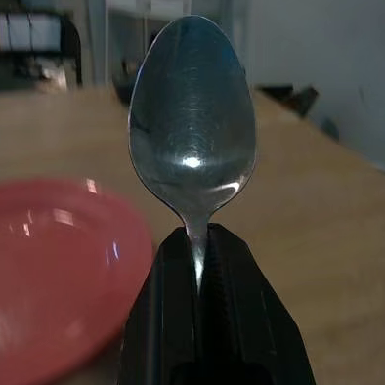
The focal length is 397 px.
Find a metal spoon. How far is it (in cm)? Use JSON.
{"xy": [191, 118], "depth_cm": 12.0}
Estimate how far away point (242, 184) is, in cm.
11.9
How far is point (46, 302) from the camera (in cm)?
26.1
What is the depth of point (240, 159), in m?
0.120
